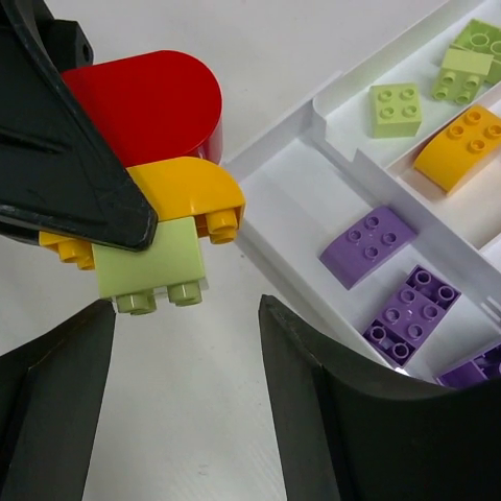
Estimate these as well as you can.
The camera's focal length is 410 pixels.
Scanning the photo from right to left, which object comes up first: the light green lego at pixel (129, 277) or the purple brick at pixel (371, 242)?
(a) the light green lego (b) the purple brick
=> (b) the purple brick
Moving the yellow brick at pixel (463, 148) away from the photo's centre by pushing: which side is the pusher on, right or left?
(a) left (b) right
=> (a) left
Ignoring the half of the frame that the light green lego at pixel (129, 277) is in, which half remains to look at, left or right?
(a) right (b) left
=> (a) right
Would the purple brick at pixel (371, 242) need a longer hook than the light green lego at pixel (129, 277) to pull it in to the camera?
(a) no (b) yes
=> (b) yes
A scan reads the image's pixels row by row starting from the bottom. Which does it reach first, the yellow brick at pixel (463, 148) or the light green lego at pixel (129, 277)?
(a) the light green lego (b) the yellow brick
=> (a) the light green lego
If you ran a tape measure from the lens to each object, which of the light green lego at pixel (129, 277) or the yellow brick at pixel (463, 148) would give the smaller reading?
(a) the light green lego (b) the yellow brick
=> (a) the light green lego
